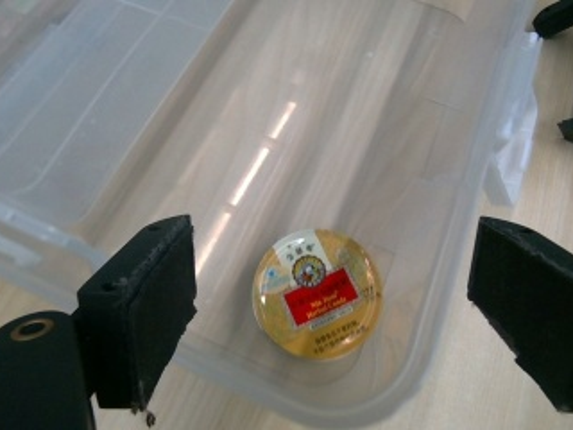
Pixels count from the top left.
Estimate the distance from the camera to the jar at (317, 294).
~20.7 centimeters
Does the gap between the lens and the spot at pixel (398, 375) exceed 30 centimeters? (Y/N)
N
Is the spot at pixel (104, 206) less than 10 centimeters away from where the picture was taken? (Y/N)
N
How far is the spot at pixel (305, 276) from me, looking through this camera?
~21.0 centimeters
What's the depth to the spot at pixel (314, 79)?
~29.2 centimeters
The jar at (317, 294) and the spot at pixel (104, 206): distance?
~15.2 centimeters
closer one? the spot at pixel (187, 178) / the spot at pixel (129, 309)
the spot at pixel (129, 309)
